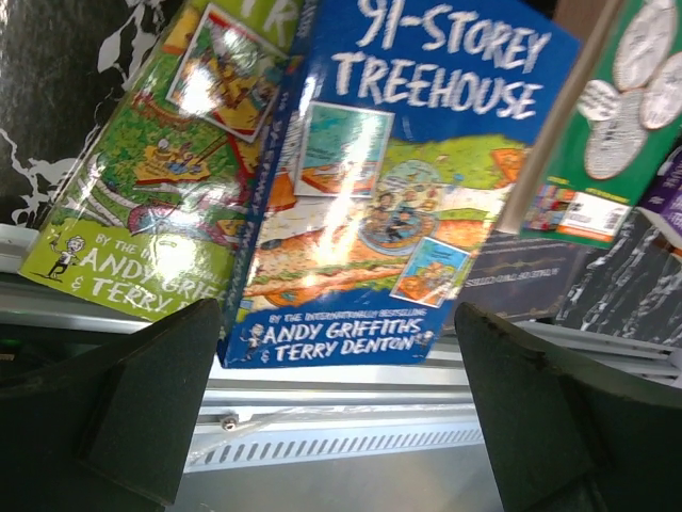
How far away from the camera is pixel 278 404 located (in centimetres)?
30.9

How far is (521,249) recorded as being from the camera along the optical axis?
30.4cm

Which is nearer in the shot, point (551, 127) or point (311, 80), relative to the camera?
point (311, 80)

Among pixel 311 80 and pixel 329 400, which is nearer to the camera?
pixel 311 80

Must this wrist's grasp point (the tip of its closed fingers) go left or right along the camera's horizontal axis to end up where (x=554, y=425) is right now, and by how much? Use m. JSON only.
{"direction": "right", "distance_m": 0.045}

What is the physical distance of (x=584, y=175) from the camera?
253 mm

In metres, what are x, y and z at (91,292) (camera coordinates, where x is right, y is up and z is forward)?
(-0.111, -0.014, 0.181)

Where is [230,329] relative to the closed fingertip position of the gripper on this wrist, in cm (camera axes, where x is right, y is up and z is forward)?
(-5.1, -1.4, 4.9)

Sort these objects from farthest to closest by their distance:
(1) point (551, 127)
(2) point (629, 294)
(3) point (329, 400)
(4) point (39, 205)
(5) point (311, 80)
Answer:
(2) point (629, 294), (3) point (329, 400), (1) point (551, 127), (4) point (39, 205), (5) point (311, 80)

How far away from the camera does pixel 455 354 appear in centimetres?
37.7

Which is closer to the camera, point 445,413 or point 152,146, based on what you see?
point 152,146

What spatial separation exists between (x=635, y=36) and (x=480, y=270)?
158 mm

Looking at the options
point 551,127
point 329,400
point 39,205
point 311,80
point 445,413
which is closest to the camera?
point 311,80

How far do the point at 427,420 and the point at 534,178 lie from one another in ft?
0.90

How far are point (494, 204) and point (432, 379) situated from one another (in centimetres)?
20.9

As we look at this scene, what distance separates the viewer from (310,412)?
32.5 cm

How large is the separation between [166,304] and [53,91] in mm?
100

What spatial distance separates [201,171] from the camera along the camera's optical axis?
0.581ft

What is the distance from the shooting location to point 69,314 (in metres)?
0.21

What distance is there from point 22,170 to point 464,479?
0.56 meters

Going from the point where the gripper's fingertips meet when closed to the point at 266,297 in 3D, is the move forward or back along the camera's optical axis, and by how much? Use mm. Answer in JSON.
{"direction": "forward", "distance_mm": 45}

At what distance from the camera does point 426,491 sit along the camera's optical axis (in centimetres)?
49.7

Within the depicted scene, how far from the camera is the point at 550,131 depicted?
0.22m

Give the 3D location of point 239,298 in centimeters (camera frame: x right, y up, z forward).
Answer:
(-4.8, -1.8, 19.2)

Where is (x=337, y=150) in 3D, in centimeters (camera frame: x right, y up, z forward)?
(-0.2, 4.5, 17.3)

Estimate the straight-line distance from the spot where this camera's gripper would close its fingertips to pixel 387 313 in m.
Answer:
0.09
